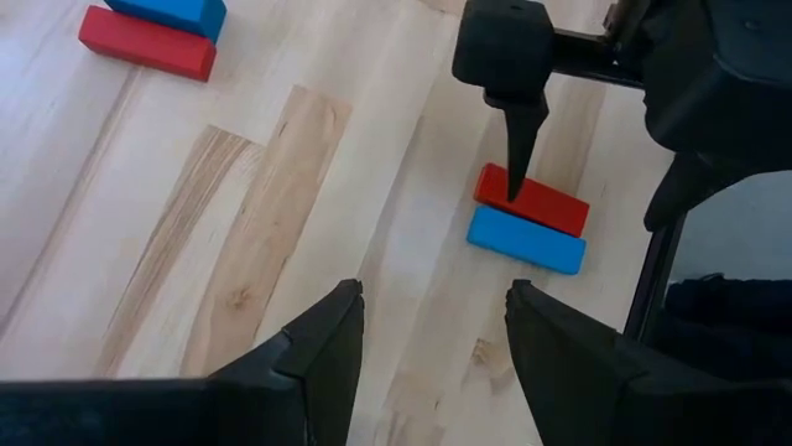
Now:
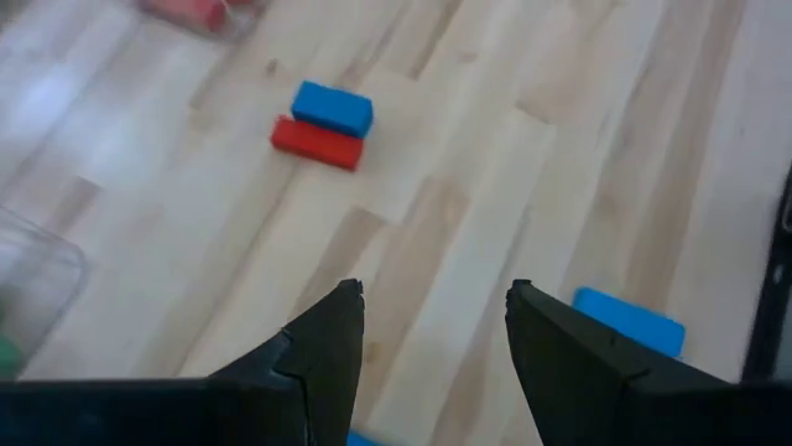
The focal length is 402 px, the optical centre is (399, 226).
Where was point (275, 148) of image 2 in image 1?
[92, 50]
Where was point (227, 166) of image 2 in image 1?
[27, 78]
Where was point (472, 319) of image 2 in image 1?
[357, 250]
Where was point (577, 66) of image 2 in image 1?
out of view
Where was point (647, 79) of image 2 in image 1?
out of view
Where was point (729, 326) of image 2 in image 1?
[630, 237]
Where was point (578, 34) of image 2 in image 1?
out of view
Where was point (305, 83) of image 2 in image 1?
out of view
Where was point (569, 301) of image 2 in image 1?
[467, 223]
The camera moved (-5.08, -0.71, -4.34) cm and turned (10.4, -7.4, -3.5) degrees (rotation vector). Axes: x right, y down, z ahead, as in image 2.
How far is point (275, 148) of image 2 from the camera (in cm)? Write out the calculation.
Match in image 1: (92, 50)
Lens distortion: small
Corrected for the turn = (92, 50) rotated by (-10.4, 7.4, 3.5) degrees = (189, 127)
Shift in x = 189 - 275 = -86 px
Pixels from centre = 189 - 399 = -210 px
Depth = (focal length * move right - pixels from centre * move ahead) / shift = (402 * (-5.08) - (-210) * (-4.34)) / (-86) = (-2042.16 - 911.4) / (-86) = -2953.56 / (-86) = 34.3 cm
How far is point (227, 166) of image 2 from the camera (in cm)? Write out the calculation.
Match in image 1: (27, 78)
Lens distortion: small
Corrected for the turn = (27, 78) rotated by (-10.4, 7.4, 3.5) degrees = (134, 149)
Shift in x = 134 - 227 = -93 px
Pixels from centre = 134 - 399 = -265 px
Depth = (focal length * move right - pixels from centre * move ahead) / shift = (402 * (-5.08) - (-265) * (-4.34)) / (-93) = (-2042.16 - 1150.1) / (-93) = -3192.26 / (-93) = 34.3 cm
